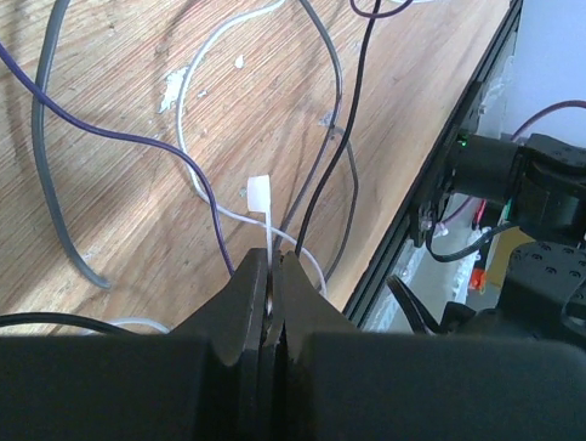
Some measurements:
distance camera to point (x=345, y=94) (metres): 0.264
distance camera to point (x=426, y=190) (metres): 0.448
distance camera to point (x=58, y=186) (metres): 0.126
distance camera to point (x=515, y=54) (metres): 0.721
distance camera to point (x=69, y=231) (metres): 0.133
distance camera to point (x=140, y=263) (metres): 0.162
